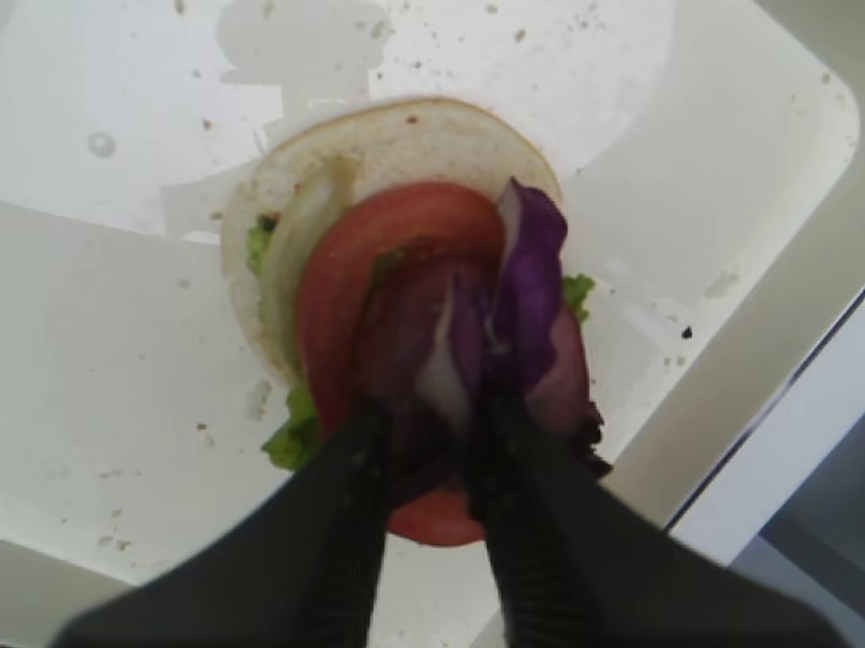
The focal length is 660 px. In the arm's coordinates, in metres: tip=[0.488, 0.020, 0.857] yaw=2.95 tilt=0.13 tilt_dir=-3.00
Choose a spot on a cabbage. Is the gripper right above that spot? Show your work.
Cabbage: at (521, 289)
Spot straight below the gripper: (439, 445)
Offset right in the image: about 0.016 m
Offset up in the image: about 0.026 m
Image right, in the arm's axes = (cos(yaw), sin(yaw)) = (cos(2.95), sin(2.95)) = (-0.982, 0.190)
Image up, in the arm's axes = (-sin(yaw), cos(yaw)) = (-0.190, -0.982)
Move = offset right * image right + offset up * image up = 0.016 * (-0.982, 0.190) + 0.026 * (-0.190, -0.982) = (-0.021, -0.022) m
New position = tip + move = (0.488, 0.020) + (-0.021, -0.022) = (0.467, -0.002) m
Distance to move = sqrt((-0.021)^2 + (-0.022)^2) = 0.030 m
Lined up (within 0.02 m)? 0.030 >= 0.02, so no
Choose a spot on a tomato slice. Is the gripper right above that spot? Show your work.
Tomato slice: at (366, 270)
Spot straight below the gripper: (439, 445)
Offset right in the image: about -0.011 m
Offset up in the image: about 0.022 m
Image right, in the arm's axes = (cos(yaw), sin(yaw)) = (cos(2.95), sin(2.95)) = (-0.982, 0.190)
Image up, in the arm's axes = (-sin(yaw), cos(yaw)) = (-0.190, -0.982)
Move = offset right * image right + offset up * image up = -0.011 * (-0.982, 0.190) + 0.022 * (-0.190, -0.982) = (0.007, -0.024) m
New position = tip + move = (0.488, 0.020) + (0.007, -0.024) = (0.495, -0.004) m
Distance to move = sqrt(0.007^2 + (-0.024)^2) = 0.025 m
Lined up (within 0.02 m)? 0.025 >= 0.02, so no
